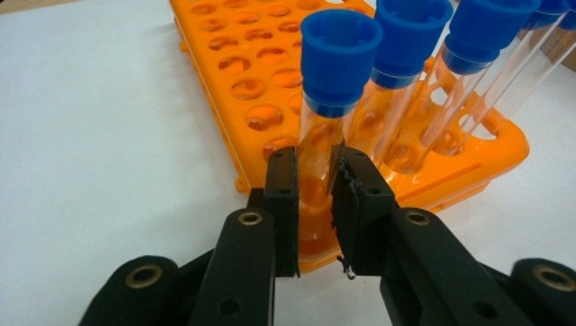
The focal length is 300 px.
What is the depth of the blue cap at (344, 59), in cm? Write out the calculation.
Actual size ≈ 1.3 cm
Edges: (302, 59), (372, 59)
Size in the image = 372 - 302 = 70 px
Distance from the camera = focal length * actual size / size in the image = 300 * 1.3 / 70 = 5.6 cm
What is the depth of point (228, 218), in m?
0.072
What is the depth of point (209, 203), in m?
0.167
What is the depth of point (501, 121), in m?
0.135
